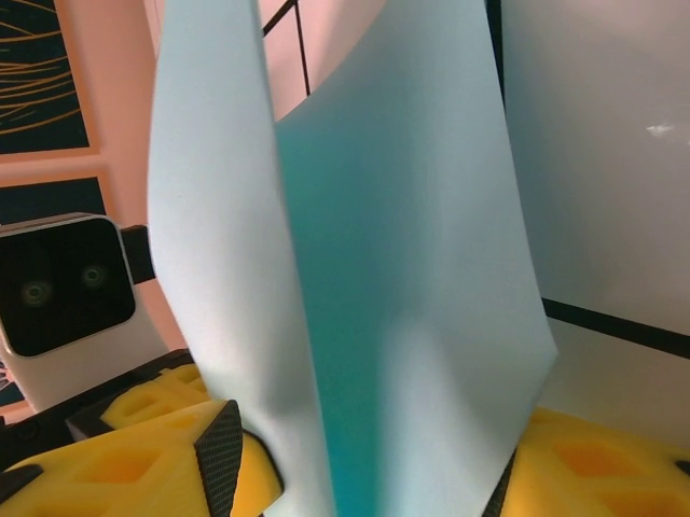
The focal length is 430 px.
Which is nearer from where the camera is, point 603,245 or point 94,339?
point 603,245

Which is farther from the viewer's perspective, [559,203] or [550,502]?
[559,203]

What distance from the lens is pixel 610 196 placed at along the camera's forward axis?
2.92 inches

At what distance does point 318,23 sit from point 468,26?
8.0 cm

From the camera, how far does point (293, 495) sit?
10.3 cm

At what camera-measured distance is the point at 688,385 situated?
70mm

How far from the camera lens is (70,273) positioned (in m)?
0.149

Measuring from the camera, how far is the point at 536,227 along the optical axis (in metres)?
0.089

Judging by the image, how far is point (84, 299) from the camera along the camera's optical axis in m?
0.153

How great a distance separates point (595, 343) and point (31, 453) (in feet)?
0.529

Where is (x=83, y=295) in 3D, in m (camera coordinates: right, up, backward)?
(-0.094, -0.012, -0.153)

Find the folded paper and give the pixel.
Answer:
[410, 302]

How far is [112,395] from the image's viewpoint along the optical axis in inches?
5.52

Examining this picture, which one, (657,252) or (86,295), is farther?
(86,295)

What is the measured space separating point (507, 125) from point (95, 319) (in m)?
0.151

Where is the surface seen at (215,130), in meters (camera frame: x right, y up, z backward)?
(-0.025, 0.025, -0.081)

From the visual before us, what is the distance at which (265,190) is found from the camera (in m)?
0.080

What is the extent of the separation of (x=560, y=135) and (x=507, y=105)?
14 millimetres
